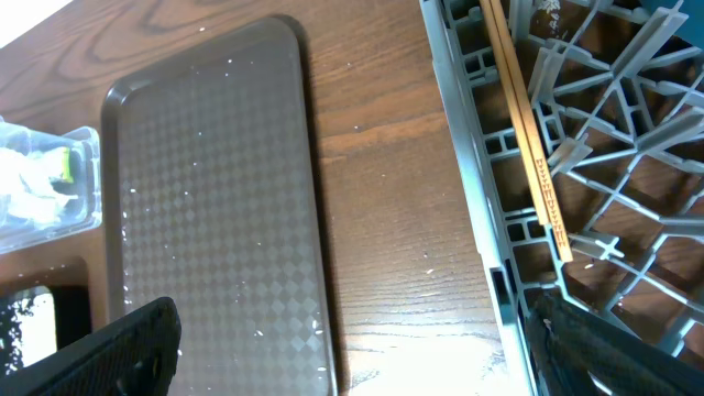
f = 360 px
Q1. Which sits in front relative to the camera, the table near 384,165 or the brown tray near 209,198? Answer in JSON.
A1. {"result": "table"}

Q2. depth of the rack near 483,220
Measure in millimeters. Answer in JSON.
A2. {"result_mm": 191}

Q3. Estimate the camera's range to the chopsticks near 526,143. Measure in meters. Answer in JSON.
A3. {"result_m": 0.254}

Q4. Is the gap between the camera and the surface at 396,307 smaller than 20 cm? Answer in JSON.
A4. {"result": false}

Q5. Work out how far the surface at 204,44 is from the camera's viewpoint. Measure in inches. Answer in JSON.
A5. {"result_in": 15.8}

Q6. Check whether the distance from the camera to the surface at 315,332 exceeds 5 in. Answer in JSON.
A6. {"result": true}

